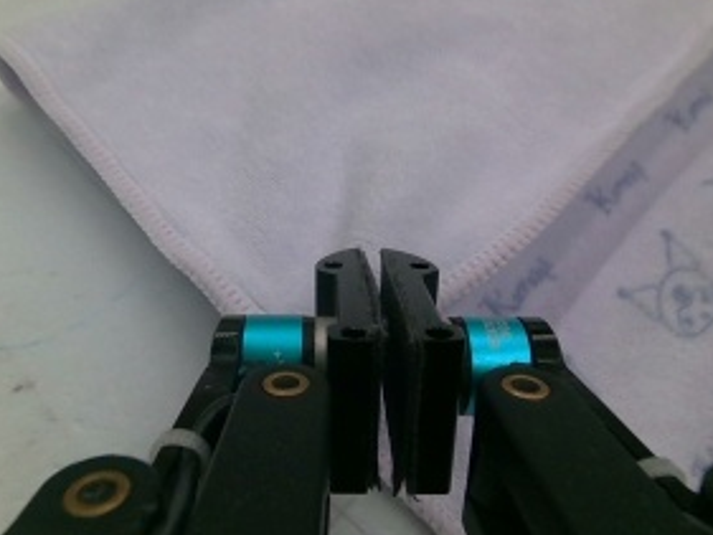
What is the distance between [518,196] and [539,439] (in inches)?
4.77

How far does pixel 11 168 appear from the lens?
0.165 m

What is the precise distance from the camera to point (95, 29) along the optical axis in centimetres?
17.8

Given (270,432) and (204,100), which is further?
(204,100)

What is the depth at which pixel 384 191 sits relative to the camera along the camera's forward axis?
168 millimetres

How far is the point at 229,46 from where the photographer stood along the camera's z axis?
19.1cm

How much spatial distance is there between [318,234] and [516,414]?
0.100 metres

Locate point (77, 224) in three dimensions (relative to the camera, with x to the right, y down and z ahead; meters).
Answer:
(-0.082, -0.013, 0.156)

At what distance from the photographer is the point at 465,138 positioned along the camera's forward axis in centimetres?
18.7

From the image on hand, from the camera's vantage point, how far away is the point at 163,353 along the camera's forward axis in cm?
13.6

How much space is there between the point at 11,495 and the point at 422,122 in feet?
0.514

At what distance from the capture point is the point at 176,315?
0.141 m

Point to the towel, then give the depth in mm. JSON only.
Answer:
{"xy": [389, 120], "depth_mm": 186}

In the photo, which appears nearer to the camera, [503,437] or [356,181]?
[503,437]

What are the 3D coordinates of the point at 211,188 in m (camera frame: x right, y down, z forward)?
(-0.044, -0.024, 0.163)

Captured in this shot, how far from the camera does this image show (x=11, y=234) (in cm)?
15.1

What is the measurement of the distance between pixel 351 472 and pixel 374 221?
0.299 ft

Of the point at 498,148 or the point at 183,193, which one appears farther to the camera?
the point at 498,148
